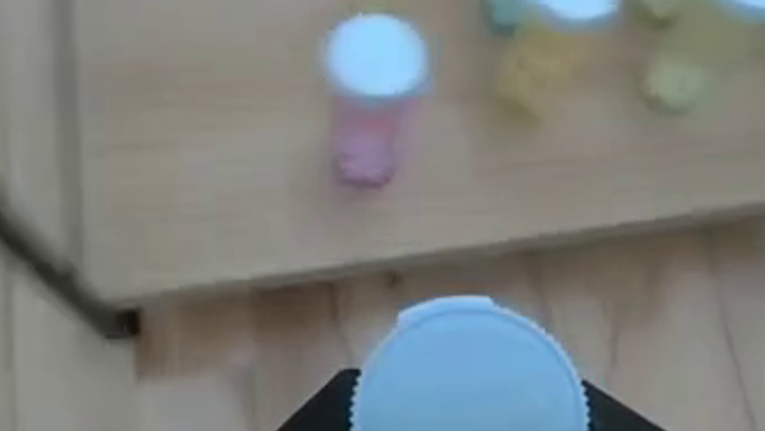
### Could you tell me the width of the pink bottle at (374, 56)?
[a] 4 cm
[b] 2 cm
[b] 2 cm

